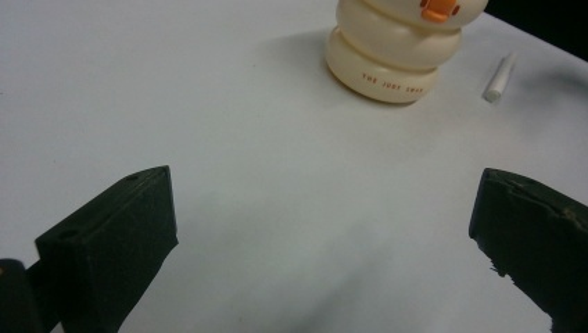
1. depth from camera for the spot at column 497, row 39
43.0 cm
2. Estimate depth: the spot at column 240, row 219.
15.6 cm
3. The spot at column 547, row 132 is how far from the camera?
28.6 cm
